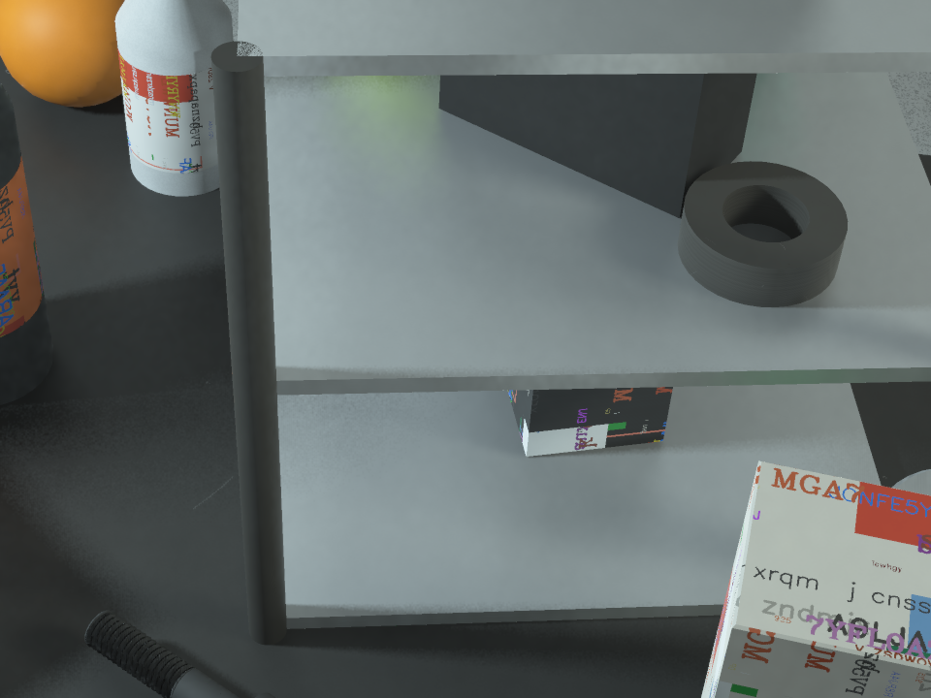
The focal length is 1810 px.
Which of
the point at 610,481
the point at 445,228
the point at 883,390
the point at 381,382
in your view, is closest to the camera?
the point at 381,382

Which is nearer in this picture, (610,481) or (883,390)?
(610,481)

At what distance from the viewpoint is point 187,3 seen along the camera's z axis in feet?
2.746

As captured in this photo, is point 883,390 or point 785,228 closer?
point 785,228

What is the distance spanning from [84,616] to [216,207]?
251 mm

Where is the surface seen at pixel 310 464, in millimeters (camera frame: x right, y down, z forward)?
(-66, 49, 772)

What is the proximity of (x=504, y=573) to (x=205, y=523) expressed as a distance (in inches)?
5.02

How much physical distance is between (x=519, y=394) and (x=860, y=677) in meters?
0.327

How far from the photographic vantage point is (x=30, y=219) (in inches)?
29.91

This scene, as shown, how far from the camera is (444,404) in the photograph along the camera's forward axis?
2.625 feet

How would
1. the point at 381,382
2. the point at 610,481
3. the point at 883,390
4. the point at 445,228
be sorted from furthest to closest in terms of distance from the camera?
1. the point at 883,390
2. the point at 610,481
3. the point at 445,228
4. the point at 381,382

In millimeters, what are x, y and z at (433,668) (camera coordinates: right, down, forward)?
(-12, 125, 710)

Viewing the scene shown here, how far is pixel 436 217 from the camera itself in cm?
68.2

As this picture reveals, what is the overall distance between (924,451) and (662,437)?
119 millimetres

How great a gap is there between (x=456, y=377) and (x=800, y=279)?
130 millimetres

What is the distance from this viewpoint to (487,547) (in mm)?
745

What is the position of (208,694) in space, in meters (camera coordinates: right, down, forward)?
(-0.095, 0.128, 0.670)

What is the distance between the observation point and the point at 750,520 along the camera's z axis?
0.494 m

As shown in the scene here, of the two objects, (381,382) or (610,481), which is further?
(610,481)

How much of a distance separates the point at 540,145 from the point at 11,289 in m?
0.232

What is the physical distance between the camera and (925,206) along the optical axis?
0.700 meters

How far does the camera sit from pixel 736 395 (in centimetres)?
81.2

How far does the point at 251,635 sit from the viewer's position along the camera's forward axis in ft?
2.346
